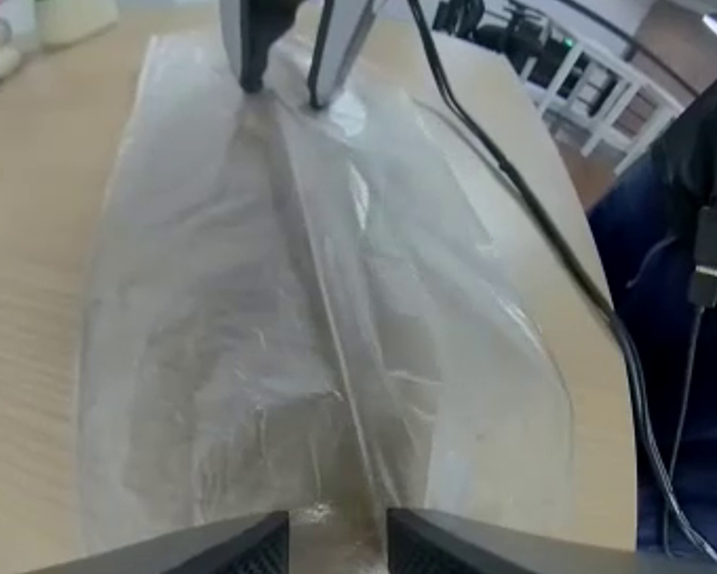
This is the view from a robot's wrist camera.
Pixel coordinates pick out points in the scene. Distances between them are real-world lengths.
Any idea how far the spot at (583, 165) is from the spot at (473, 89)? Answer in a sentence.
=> The real-world distance between the spot at (583, 165) and the spot at (473, 89) is approximately 2705 mm.
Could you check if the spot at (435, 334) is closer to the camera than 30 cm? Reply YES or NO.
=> YES
